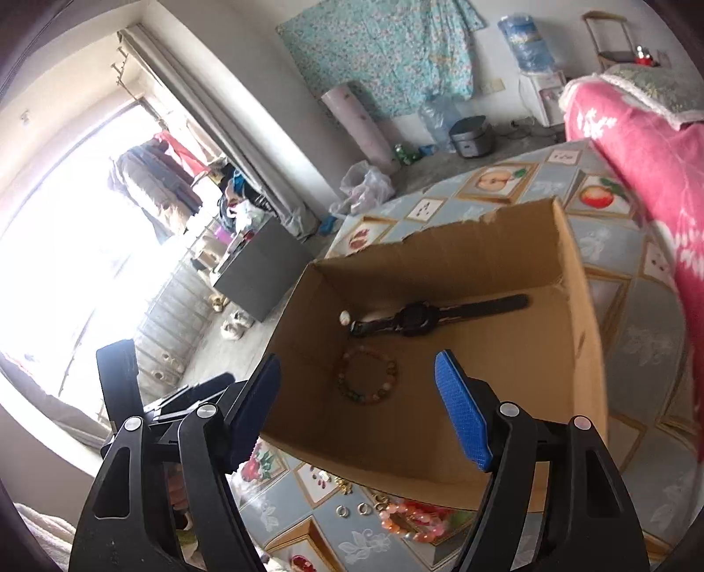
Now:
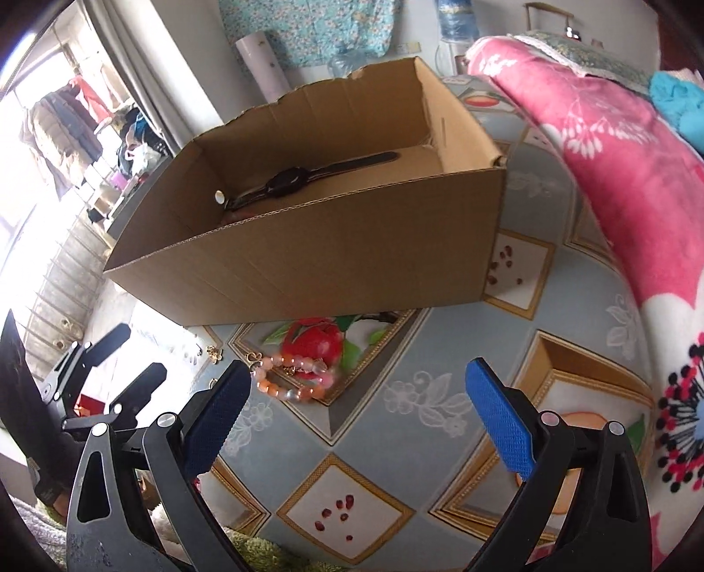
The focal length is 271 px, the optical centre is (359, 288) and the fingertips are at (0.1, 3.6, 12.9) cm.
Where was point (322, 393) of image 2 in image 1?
[433, 538]
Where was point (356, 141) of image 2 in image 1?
[486, 278]
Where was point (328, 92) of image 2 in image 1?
[457, 236]
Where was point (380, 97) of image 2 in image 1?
[513, 241]
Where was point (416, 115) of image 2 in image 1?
[549, 258]
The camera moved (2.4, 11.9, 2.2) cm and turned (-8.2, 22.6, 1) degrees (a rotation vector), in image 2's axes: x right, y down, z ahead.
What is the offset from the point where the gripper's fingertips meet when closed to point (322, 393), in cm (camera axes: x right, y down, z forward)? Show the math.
In image 1: (433, 538)
Lens distortion: too large to triangulate
Depth by eye ≈ 16.9 cm
Right of the camera ≈ -2.4 cm
Down from the camera ≈ 7.0 cm
From the fingertips = (right, down, depth) - fingertips = (-2.4, 7.0, 16.9) - (0.1, 3.6, 12.9) = (-2.5, 3.4, 4.0) cm
If I closed now, would that point be between the fingertips? no
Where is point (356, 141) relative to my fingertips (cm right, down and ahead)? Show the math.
In image 1: (486, 278)
Lens distortion: too large to triangulate
Depth by eye ≈ 28.6 cm
Right of the camera ≈ -0.4 cm
Down from the camera ≈ -17.4 cm
From the fingertips = (right, down, depth) - fingertips = (-0.4, -17.4, 28.6) - (0.1, 3.6, 12.9) = (-0.5, -21.0, 15.7) cm
If I closed now, would that point be between the fingertips? no
